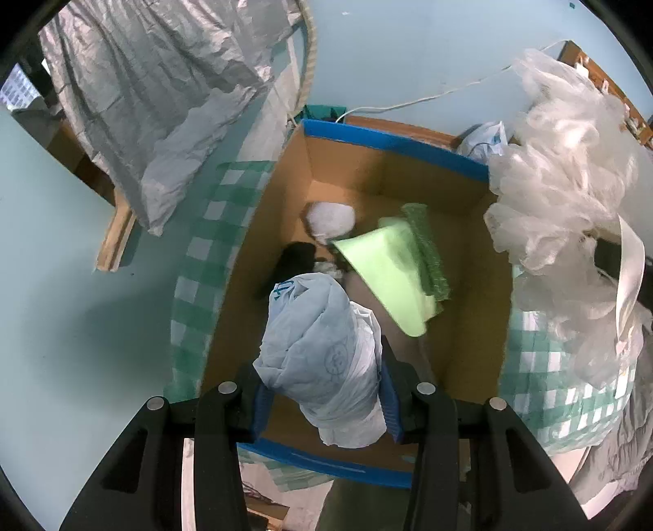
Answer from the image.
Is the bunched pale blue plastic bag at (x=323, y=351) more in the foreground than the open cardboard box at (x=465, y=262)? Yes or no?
yes
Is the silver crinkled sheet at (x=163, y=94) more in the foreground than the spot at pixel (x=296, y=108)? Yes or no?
yes
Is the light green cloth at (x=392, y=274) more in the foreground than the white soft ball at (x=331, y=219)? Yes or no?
yes
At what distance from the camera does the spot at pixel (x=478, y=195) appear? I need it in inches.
9.3 in
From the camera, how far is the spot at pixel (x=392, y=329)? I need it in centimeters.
22.1 cm
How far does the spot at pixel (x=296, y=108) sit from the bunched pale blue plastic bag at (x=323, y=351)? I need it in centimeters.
121.2 cm
